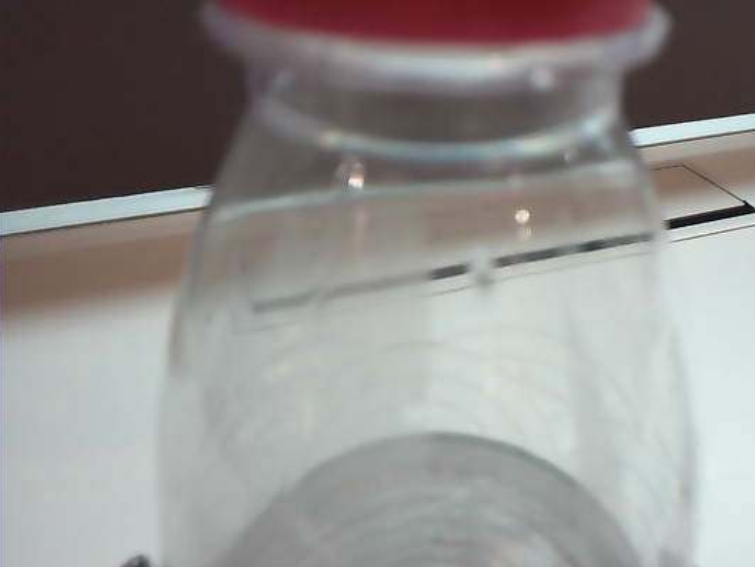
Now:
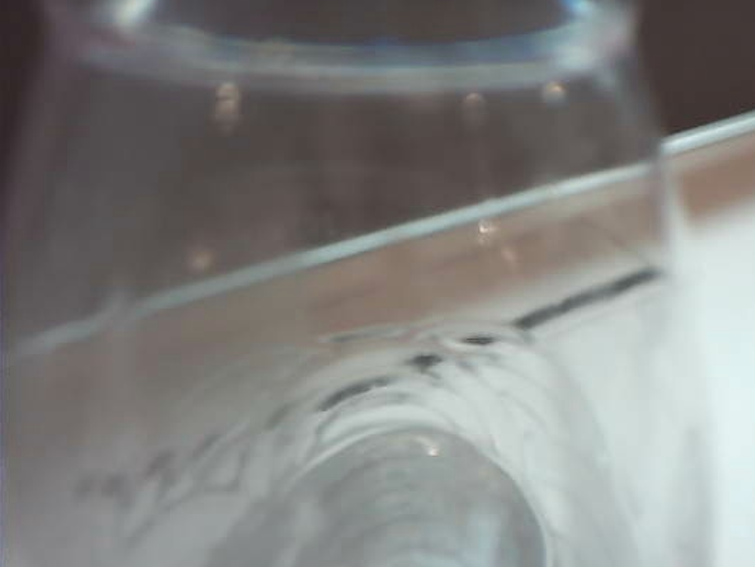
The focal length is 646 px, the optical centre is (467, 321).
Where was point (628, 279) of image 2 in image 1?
[721, 213]
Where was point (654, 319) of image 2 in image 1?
[743, 243]
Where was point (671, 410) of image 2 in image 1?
out of view
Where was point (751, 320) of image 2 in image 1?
out of view
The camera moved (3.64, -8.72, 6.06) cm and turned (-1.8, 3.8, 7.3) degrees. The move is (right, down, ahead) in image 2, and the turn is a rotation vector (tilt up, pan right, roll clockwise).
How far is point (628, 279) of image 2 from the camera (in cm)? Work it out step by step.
Match in image 1: (721, 213)
Lens distortion: small
Corrected for the turn = (721, 213) rotated by (1.8, -3.8, -7.3) degrees = (658, 166)
Parallax in y = 166 - 279 = -113 px
Pixels from centre = 166 - 321 = -155 px
Depth = (focal length · move down - pixels from centre · move ahead) / parallax = (646 · (-8.72) - (-155) · 6.06) / (-113) = (-5633.12 - (-939.3)) / (-113) = -4693.82 / (-113) = 41.5 cm
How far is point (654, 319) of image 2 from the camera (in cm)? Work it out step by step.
Match in image 1: (743, 243)
Lens distortion: small
Corrected for the turn = (743, 243) rotated by (1.8, -3.8, -7.3) degrees = (682, 193)
Parallax in y = 193 - 319 = -126 px
Pixels from centre = 193 - 321 = -128 px
Depth = (focal length · move down - pixels from centre · move ahead) / parallax = (646 · (-8.72) - (-128) · 6.06) / (-126) = (-5633.12 - (-775.68)) / (-126) = -4857.44 / (-126) = 38.6 cm
